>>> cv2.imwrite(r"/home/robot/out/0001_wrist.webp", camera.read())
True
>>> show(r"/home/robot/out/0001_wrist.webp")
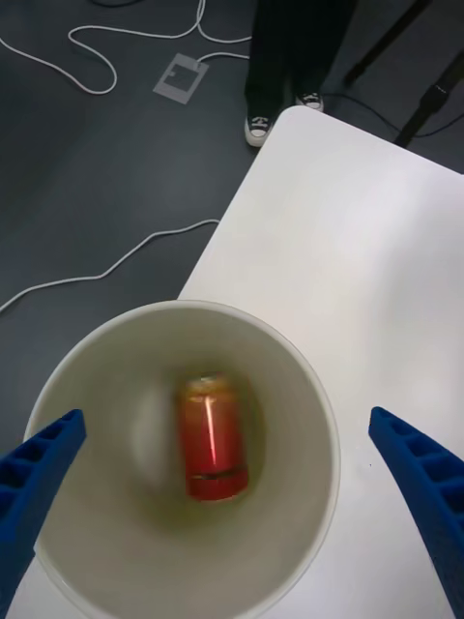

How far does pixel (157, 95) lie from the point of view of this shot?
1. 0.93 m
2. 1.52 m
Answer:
2. 1.52 m
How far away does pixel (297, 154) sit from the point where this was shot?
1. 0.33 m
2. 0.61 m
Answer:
2. 0.61 m
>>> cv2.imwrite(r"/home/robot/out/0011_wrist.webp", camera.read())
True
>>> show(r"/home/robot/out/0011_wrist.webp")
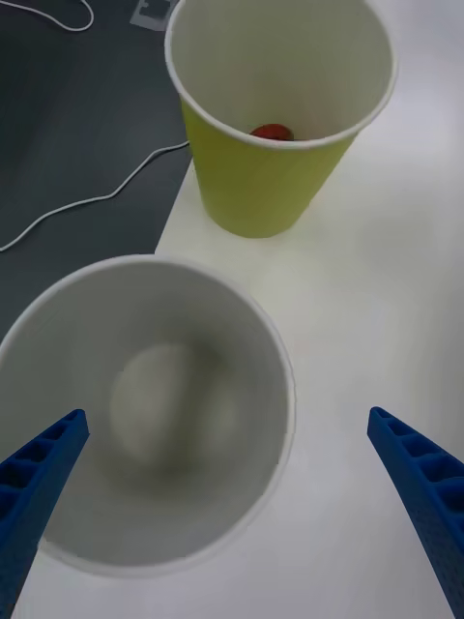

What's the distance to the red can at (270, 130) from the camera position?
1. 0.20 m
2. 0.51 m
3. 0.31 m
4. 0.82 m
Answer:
2. 0.51 m
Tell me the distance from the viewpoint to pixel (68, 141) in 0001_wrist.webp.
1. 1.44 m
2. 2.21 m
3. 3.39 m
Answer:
1. 1.44 m
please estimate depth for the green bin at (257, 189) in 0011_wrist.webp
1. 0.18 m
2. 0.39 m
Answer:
2. 0.39 m
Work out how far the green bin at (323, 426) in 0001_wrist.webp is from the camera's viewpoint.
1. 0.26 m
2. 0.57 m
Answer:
1. 0.26 m
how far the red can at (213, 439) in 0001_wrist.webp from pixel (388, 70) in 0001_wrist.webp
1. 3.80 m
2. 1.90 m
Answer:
2. 1.90 m
